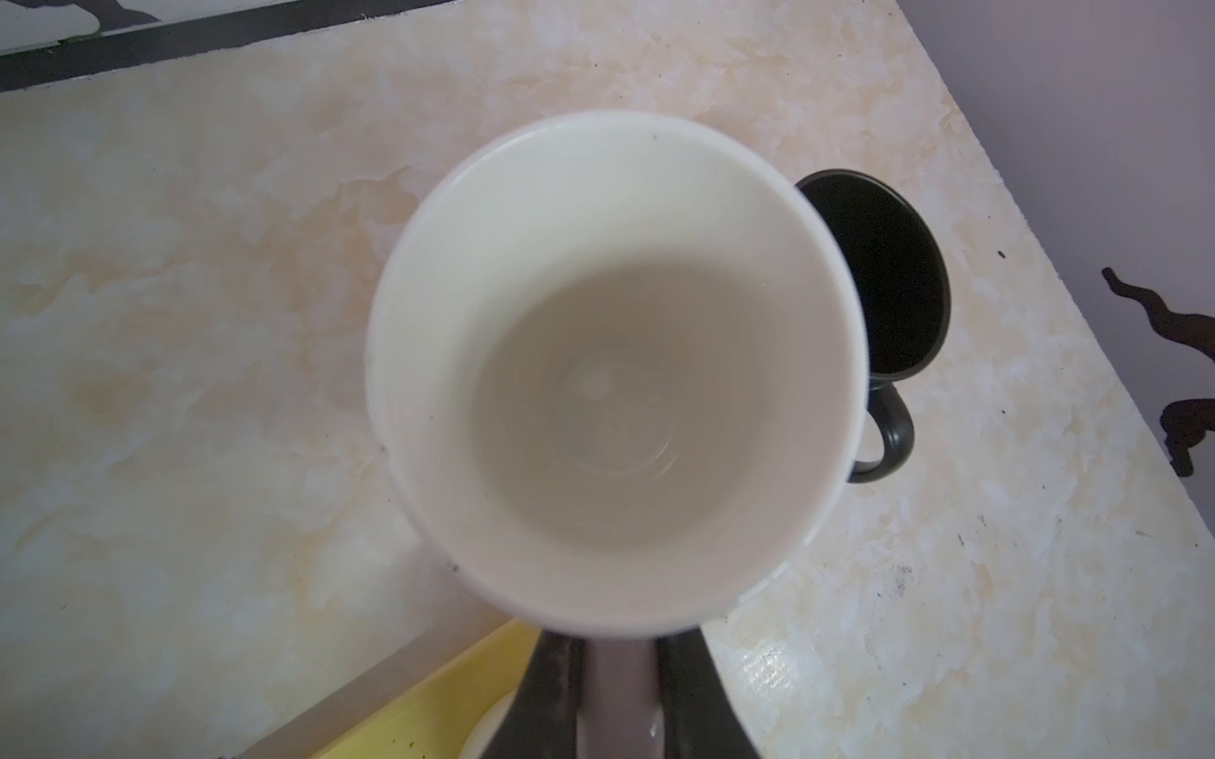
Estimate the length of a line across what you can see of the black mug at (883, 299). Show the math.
Real size ≈ 11.0 cm
Edges: (861, 173), (911, 451)
Size in pixels = √((911 − 861)² + (451 − 173)²) = 282 px
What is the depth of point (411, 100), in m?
0.24
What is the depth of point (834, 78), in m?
0.32
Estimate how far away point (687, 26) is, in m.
0.29
